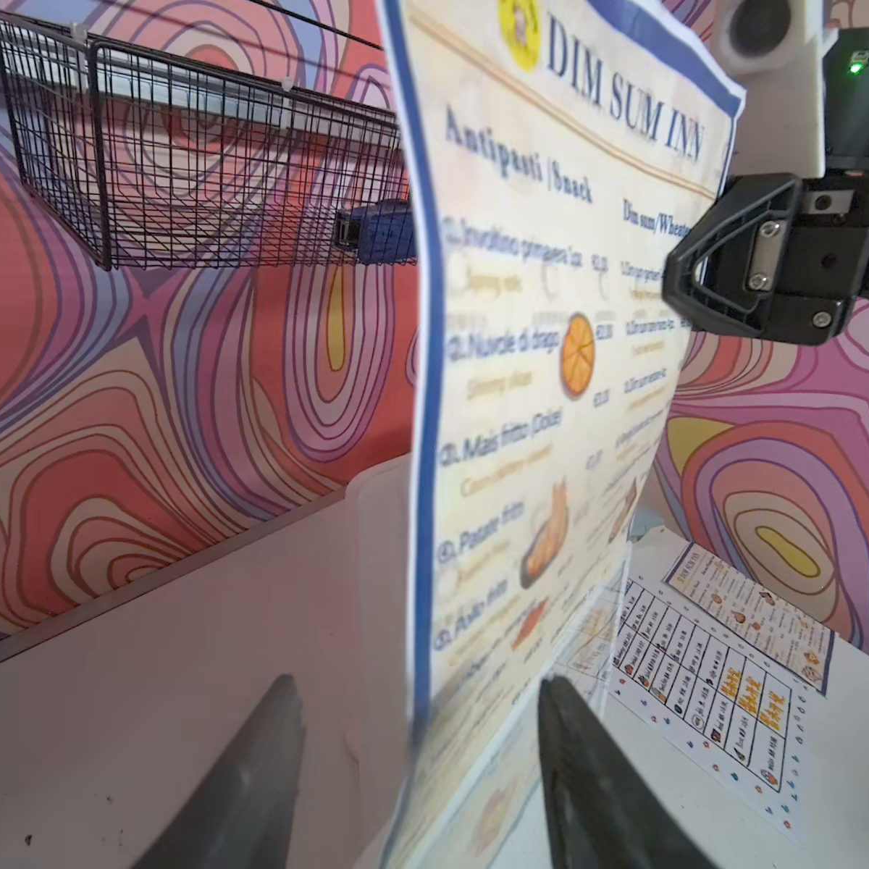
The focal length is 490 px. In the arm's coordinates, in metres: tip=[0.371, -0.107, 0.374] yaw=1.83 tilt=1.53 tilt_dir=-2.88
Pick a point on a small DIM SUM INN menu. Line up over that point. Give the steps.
Small DIM SUM INN menu: at (569, 110)
Spot straight below the gripper: (416, 702)
Gap right in the image ≈ 0.013 m
Gap up in the image ≈ 0.063 m
Image right, in the arm's axes = (cos(yaw), sin(yaw)) = (cos(1.83), sin(1.83)) = (-0.256, 0.967)
Image up, in the arm's axes = (-sin(yaw), cos(yaw)) = (-0.967, -0.256)
Move = gap right · image right + gap up · image up = 0.013 · (-0.256, 0.967) + 0.063 · (-0.967, -0.256) = (-0.064, -0.004) m
Goal = tip + move = (0.371, -0.107) + (-0.064, -0.004) = (0.307, -0.111) m
Distance to move = √((-0.064)² + (-0.004)²) = 0.064 m
Lined up before the move (within 0.02 m)? 0.064 ≥ 0.02, so no
